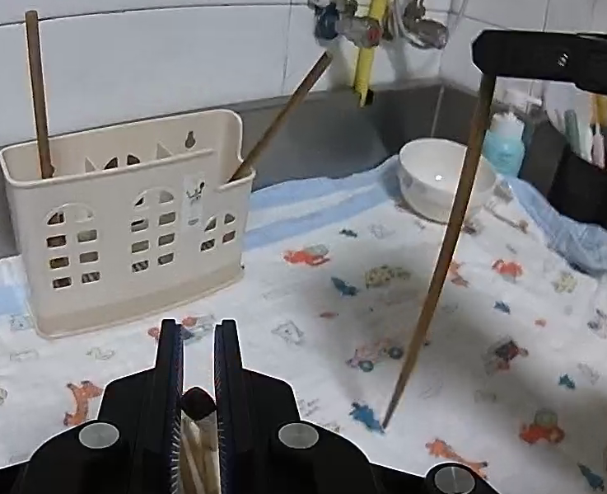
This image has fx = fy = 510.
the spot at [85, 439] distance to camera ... 7 centimetres
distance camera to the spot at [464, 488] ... 7 centimetres
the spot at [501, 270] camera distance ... 54 centimetres
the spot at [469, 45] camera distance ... 71 centimetres
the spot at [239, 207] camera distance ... 42 centimetres
